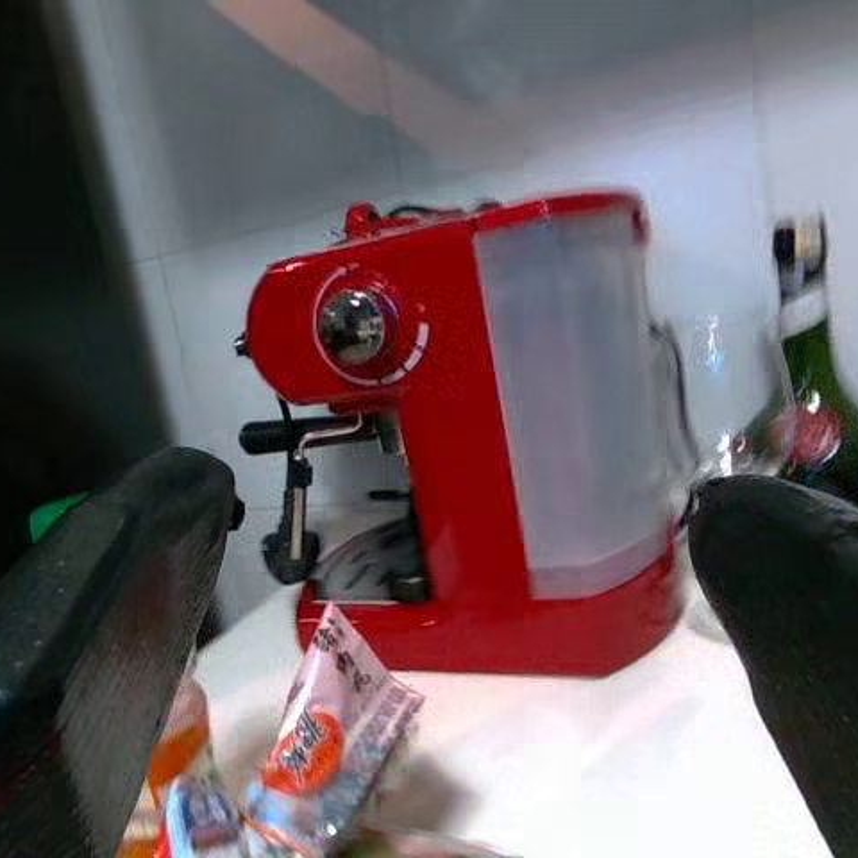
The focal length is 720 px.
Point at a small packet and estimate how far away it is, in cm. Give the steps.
Position in the image: (331, 733)
Opposite edges: (282, 726), (383, 771)
Size in pixels = √((383 - 282)² + (771 - 726)²) = 111 px
Physical size ≈ 3.7 cm
Distance from the camera = focal length × physical size / size in pixels = 720 × 3.7 / 111 = 24.0 cm
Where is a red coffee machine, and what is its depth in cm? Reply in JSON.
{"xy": [465, 431], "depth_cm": 39.6}
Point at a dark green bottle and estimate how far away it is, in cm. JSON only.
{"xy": [812, 394], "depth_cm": 42.9}
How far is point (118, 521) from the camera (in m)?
0.071
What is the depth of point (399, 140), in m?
0.611
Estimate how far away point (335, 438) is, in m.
0.501
